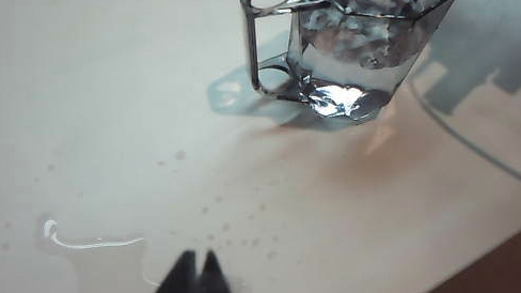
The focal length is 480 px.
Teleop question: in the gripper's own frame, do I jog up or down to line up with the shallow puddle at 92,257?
down
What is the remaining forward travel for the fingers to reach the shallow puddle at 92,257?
110 mm
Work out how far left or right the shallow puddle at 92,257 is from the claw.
72 mm left
